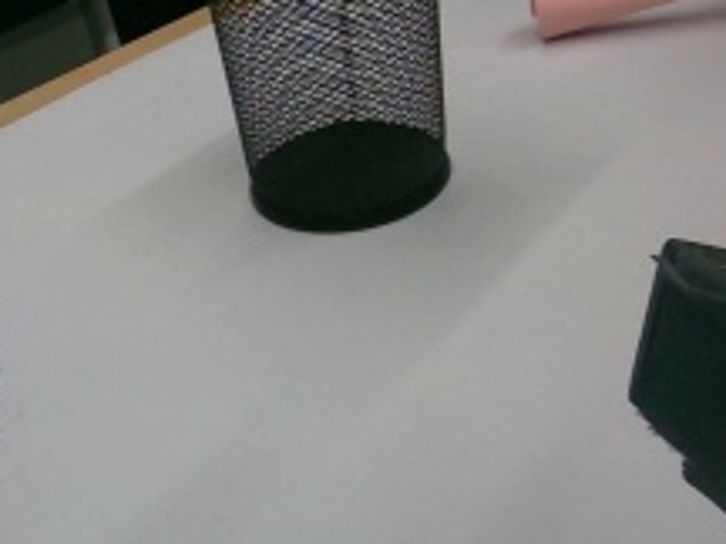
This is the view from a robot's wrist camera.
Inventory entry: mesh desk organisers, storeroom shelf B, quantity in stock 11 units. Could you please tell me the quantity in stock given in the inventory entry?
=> 11 units
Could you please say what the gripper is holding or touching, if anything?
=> The visible part of the gripper does not appear to be holding or touching anything.
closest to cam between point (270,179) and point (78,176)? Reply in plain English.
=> The closer one is point (270,179).
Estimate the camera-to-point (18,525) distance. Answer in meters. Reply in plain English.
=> Roughly 0.182 meters.
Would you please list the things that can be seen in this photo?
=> There is a black mesh holder, part of a pink object and a dark gripper part on a pale tabletop.
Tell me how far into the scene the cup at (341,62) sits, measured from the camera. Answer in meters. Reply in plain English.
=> 0.258 meters or so.
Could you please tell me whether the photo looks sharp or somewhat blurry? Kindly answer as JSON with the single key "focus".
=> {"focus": "somewhat blurry"}
